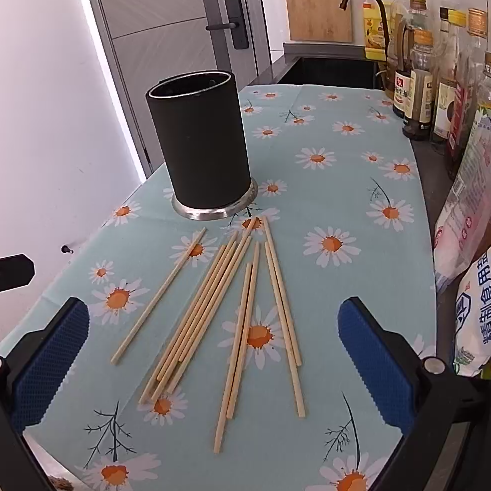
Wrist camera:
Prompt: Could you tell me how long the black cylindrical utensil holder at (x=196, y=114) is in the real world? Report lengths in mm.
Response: 215 mm, roughly.

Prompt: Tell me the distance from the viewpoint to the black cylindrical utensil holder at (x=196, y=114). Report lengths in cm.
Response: 35.2 cm or so.

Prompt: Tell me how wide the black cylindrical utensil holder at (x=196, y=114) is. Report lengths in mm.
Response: Around 112 mm, I'd say.

